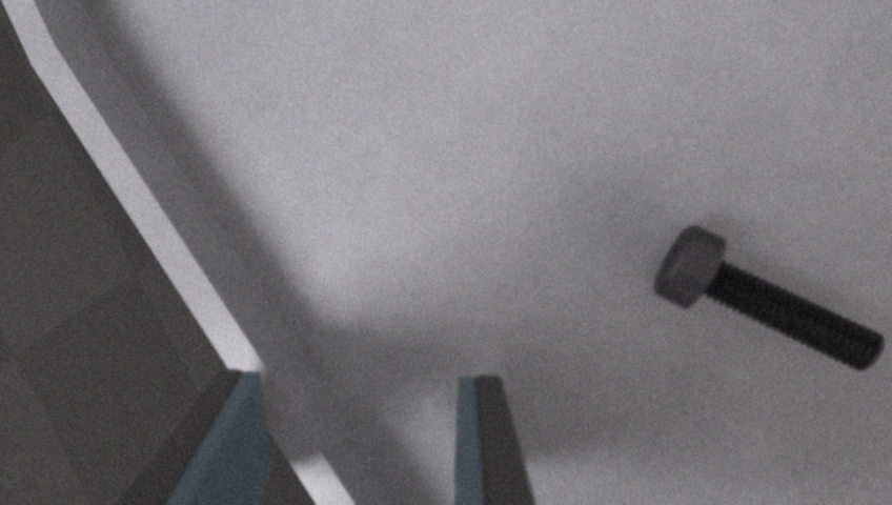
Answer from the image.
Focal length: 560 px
With depth held fixed, what translation aligns the gripper with the bolt? Roughly is fine. Reply in plain English. Translate 6 cm to the right and 2 cm up.
How much do I need to move up or down, in my own frame, to center the gripper on the spot at pixel column 801, row 91? Roughly is fine. Reply in plain English. Jog 5 cm up.
Compute the lateral displacement of the spot at pixel column 649, row 254 from the center of the fingertips. Roughly is fine. Reply in plain English. Roughly 4 cm to the right for the spot at pixel column 649, row 254.
Tell me if the tool tip is pointed at the spot at pixel column 210, row 329 with no more than 5 cm of miss. yes
Forward distance along the tool axis, fingertips to the spot at pixel column 801, row 91? Roughly is fine. Reply in plain English. 1 cm forward.
The spot at pixel column 801, row 91 sideways from the fingers: how far? Roughly is fine. Reply in plain English. It's 6 cm to the right.
